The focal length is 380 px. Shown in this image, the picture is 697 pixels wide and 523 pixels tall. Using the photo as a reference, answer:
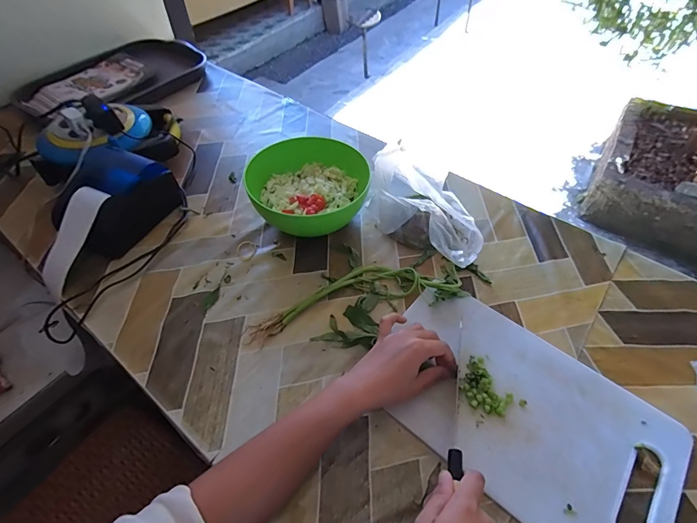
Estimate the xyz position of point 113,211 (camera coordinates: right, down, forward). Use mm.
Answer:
(-340, -72, 545)

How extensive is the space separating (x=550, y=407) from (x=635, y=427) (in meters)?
0.09

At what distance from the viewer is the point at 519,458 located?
396 millimetres

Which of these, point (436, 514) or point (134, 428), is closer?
point (436, 514)

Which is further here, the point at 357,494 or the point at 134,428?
the point at 134,428

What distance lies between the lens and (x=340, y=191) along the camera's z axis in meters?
0.60

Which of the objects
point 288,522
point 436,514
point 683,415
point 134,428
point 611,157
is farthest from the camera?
point 611,157

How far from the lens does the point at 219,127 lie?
0.81 m

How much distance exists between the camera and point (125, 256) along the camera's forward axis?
1.885 feet

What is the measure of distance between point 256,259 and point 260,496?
32.3 centimetres

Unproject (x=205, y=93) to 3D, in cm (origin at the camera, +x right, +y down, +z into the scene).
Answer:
(-34.3, -40.5, 90.7)

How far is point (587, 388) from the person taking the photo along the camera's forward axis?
0.45 meters

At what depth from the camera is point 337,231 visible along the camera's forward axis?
59.5 centimetres

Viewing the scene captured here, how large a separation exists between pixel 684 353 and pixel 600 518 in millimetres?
250

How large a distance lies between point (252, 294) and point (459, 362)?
0.958 feet

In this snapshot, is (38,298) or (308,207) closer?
(308,207)

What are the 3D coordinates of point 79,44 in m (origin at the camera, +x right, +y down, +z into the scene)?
(-0.731, -0.590, 1.025)

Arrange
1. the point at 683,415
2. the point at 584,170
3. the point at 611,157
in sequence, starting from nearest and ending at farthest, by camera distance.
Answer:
the point at 683,415 < the point at 611,157 < the point at 584,170

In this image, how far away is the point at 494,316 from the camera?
50.0 cm

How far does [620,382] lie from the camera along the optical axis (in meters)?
0.46

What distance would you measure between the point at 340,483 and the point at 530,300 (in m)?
0.35

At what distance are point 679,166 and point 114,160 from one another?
2446 millimetres

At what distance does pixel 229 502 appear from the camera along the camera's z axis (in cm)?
33.5
